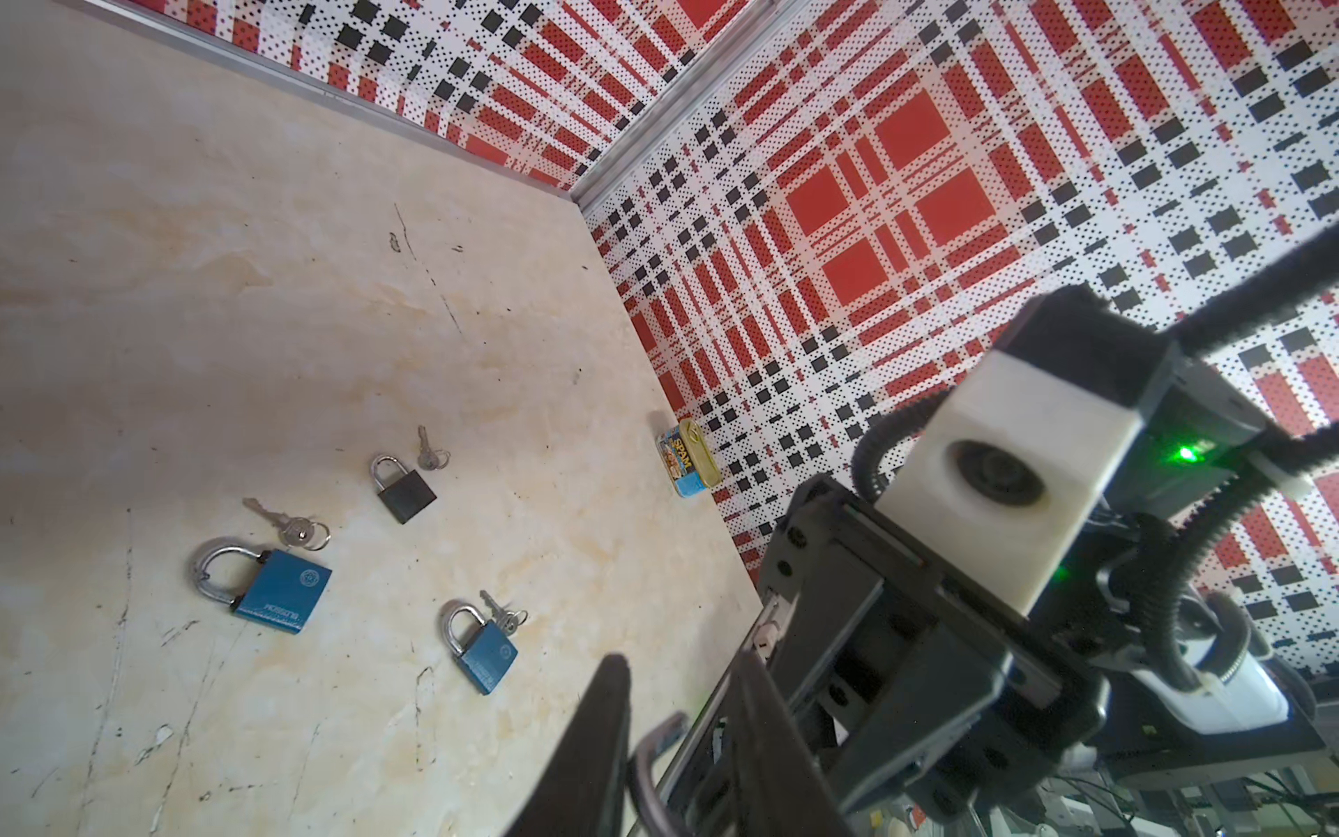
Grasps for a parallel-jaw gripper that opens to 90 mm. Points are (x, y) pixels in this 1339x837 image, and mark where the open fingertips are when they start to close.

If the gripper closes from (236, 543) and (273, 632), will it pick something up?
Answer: No

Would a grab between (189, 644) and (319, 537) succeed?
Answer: Yes

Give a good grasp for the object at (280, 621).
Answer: [[222, 639], [285, 539]]

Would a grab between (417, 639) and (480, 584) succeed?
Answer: No

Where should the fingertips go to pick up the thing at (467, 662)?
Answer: [[445, 675], [501, 612]]

